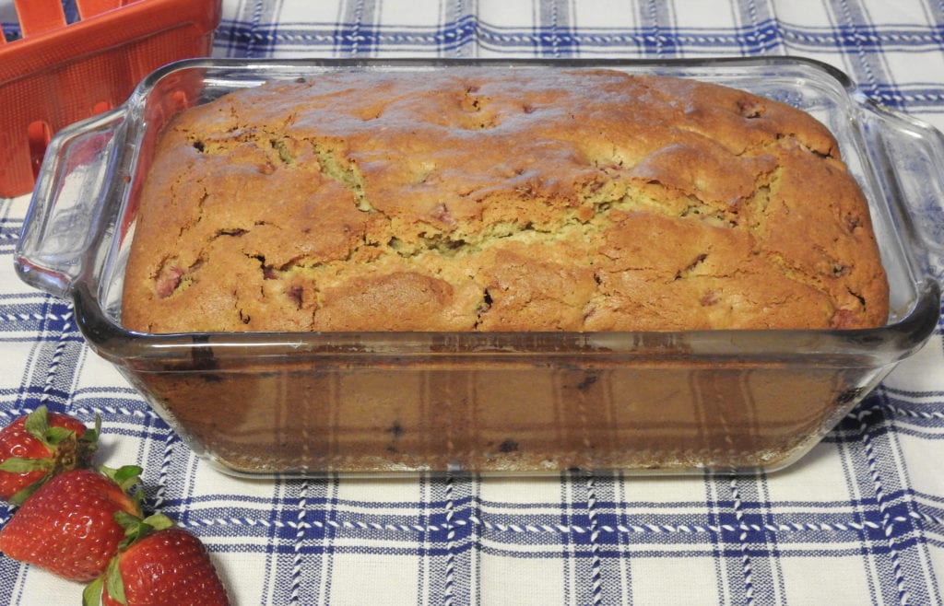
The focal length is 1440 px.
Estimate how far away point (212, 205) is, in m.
0.414
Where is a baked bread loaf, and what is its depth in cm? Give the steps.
Pixel: (497, 209)
Opposite edges: (140, 209), (865, 209)
Size in pixels = 865 - 140 = 725 px
Actual size ~ 20.7 cm
Distance = focal length * actual size / size in pixels = 1440 * 20.7 / 725 = 41.1 cm
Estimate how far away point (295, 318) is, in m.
0.394
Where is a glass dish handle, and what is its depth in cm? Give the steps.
Pixel: (68, 204)
Opposite edges: (40, 287), (100, 114)
Size in pixels = sqrt((100 - 40)**2 + (287 - 114)**2) = 183 px
Actual size ~ 5.4 cm
Distance = focal length * actual size / size in pixels = 1440 * 5.4 / 183 = 42.5 cm
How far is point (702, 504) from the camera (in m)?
0.430
